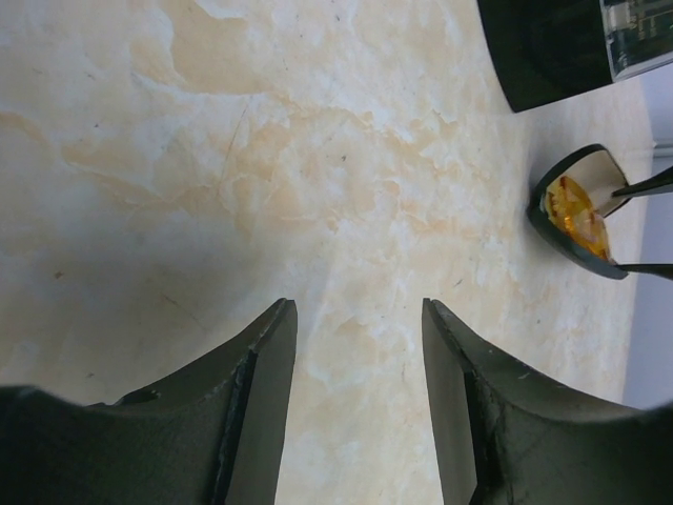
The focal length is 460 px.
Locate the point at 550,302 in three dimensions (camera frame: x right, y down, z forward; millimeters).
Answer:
(194, 45, 401)

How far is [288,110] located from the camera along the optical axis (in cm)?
17.1

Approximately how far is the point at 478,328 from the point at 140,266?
0.228 meters

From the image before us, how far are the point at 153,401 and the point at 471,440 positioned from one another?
0.179 ft

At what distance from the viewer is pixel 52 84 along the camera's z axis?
116mm

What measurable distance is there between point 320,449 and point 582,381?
0.419 metres

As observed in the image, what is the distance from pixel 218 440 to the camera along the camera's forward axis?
0.070 m

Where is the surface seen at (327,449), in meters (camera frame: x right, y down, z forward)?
(-0.004, 0.085, 0.196)

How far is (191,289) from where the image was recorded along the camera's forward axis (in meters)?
0.146

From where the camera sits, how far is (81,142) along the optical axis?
0.397 ft

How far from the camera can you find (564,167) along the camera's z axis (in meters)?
0.337

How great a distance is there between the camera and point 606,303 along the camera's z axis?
56.7cm

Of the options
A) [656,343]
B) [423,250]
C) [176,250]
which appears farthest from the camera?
[656,343]

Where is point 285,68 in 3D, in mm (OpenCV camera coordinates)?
(-19, -68, 169)

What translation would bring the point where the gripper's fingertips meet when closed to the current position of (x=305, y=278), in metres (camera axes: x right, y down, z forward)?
(-0.019, -0.009, 0.032)

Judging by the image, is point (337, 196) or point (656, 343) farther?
point (656, 343)

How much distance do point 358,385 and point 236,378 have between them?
0.435 feet

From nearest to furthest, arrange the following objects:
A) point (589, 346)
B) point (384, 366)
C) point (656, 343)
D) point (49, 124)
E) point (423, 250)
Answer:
point (49, 124) → point (384, 366) → point (423, 250) → point (589, 346) → point (656, 343)

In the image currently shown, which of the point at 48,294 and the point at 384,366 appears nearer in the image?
the point at 48,294

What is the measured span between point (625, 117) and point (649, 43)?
1.333ft

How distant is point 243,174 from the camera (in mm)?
158

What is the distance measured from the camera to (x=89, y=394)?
0.413 ft

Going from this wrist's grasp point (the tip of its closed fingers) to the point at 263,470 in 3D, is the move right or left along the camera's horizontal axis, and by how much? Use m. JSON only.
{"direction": "left", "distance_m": 0.023}

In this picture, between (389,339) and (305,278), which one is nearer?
(305,278)

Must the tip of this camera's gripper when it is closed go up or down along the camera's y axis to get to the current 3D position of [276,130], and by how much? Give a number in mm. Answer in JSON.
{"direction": "up", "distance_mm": 64}

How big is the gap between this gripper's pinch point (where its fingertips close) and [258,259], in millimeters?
42

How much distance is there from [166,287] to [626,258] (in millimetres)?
701
